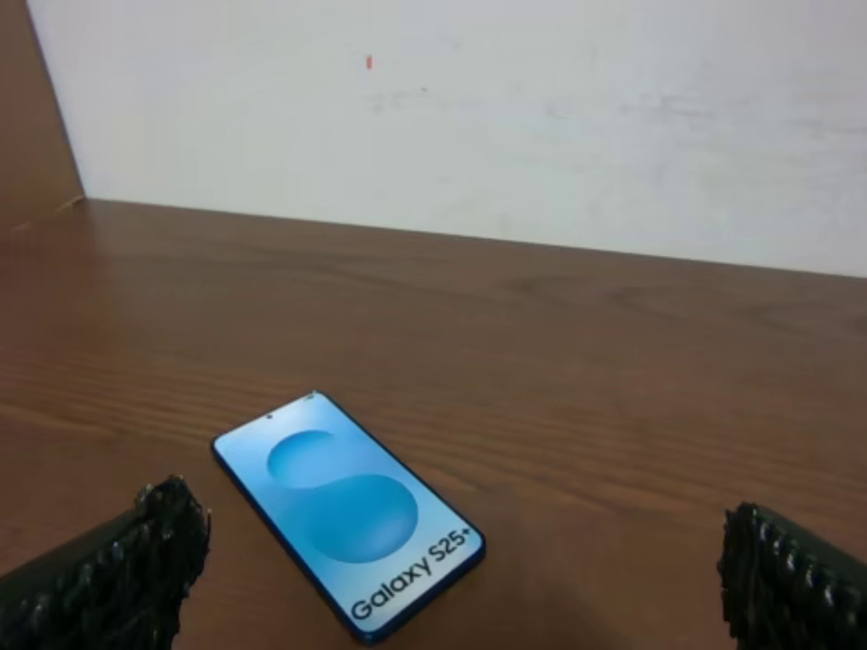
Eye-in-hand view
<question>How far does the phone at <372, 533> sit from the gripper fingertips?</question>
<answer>Close to 8.0 inches.</answer>
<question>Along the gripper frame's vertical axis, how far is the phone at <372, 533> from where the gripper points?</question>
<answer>It's 5.6 inches down in the gripper's frame.</answer>
